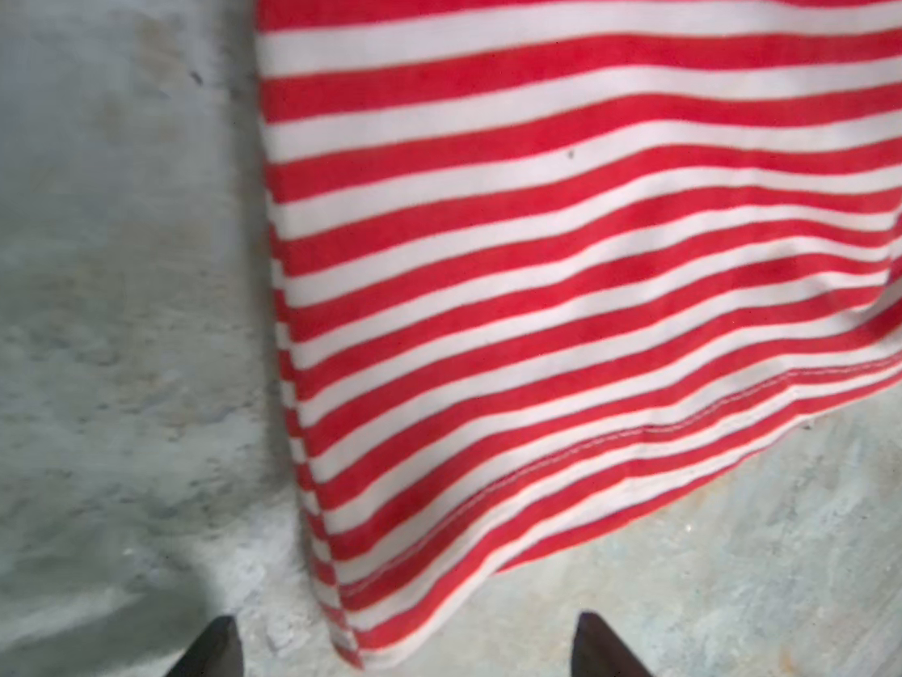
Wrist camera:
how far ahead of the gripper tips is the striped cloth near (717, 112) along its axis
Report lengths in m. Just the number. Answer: 0.041
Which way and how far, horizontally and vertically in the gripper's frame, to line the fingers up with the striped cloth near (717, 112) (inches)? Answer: right by 2.2 and up by 3.0
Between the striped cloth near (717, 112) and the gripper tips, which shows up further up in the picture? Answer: the striped cloth near (717, 112)
